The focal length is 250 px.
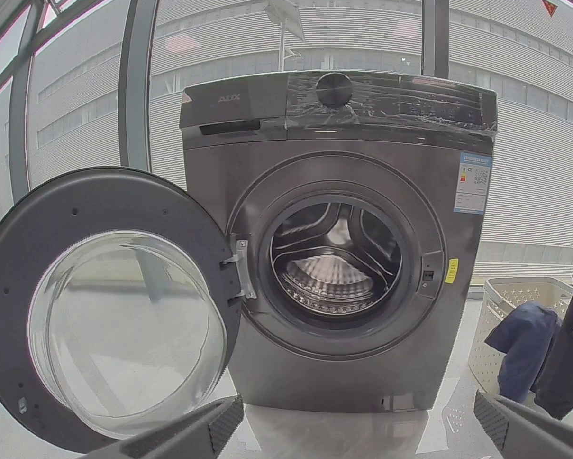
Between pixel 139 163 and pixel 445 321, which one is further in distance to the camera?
pixel 139 163

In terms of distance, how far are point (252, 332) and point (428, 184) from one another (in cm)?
49.5

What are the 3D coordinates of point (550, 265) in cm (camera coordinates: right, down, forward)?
(166.4, 15.3, 98.4)

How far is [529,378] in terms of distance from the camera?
0.347 metres

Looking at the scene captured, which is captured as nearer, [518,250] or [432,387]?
[432,387]

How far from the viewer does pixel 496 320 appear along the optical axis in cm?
50.3

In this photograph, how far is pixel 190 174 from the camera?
498 millimetres

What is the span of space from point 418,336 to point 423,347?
0.125ft

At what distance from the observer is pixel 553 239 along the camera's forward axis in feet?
3.116

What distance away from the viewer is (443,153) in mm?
367

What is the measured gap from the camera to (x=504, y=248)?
1.054m

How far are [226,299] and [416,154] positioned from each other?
0.437 m

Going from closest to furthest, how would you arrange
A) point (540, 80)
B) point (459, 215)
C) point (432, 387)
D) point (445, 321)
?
point (459, 215) < point (445, 321) < point (432, 387) < point (540, 80)

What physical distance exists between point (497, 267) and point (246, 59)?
177.1 cm

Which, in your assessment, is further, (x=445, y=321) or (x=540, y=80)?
(x=540, y=80)

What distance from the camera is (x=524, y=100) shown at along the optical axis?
0.843m

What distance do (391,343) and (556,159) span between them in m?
1.486

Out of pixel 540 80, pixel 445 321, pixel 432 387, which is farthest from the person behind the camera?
pixel 540 80

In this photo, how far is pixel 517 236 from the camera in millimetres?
1018

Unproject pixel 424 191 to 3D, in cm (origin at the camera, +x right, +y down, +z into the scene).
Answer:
(23.9, -7.6, 39.2)

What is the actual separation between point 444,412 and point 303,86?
35.44 inches

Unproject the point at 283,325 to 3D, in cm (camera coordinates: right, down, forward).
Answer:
(-1.3, 21.7, 54.2)

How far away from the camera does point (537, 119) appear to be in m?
0.846
